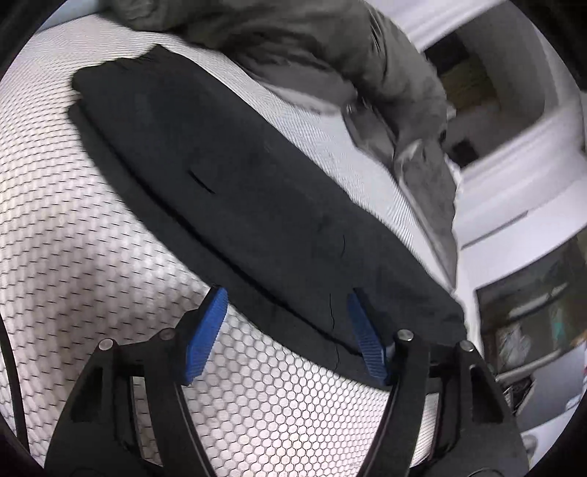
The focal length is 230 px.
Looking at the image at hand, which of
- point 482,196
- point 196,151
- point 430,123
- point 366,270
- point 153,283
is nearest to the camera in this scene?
point 153,283

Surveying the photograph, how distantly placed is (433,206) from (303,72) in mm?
648

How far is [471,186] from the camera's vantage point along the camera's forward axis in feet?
5.846

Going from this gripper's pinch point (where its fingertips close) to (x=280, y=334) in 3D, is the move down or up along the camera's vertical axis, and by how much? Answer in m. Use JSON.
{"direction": "down", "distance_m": 0.053}

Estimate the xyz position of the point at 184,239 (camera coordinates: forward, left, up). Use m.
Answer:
(0.156, 0.077, -0.006)

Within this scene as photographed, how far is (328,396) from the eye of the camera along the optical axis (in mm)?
184

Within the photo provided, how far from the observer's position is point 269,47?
12.64 inches

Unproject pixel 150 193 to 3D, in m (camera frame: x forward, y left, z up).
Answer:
(0.146, 0.104, 0.028)

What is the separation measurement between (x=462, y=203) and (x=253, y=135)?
2.551 meters

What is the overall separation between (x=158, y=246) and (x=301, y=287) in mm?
137

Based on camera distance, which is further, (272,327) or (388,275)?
(388,275)

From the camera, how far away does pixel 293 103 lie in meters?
0.405

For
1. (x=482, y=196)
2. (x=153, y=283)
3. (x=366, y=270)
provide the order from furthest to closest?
(x=482, y=196)
(x=366, y=270)
(x=153, y=283)

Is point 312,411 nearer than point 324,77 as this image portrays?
Yes

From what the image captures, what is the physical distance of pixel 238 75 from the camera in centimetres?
33.4

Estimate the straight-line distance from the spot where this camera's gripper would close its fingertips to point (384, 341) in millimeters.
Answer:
70

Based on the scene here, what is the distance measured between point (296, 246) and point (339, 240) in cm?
8.6

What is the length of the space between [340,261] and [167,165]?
0.737 feet

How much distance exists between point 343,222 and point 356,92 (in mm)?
434

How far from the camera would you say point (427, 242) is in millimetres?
619

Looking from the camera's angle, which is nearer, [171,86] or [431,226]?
[171,86]

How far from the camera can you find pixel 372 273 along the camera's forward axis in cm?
32.0

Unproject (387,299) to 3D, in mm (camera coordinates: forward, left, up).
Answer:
(315, -152, -105)

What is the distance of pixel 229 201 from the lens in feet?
0.644

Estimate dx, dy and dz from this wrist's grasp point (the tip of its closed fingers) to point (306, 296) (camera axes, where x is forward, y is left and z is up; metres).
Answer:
(0.090, -0.018, -0.030)

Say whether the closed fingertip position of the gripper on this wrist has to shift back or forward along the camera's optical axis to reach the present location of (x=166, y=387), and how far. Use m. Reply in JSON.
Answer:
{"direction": "back", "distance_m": 0.084}

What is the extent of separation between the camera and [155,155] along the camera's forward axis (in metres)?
0.155
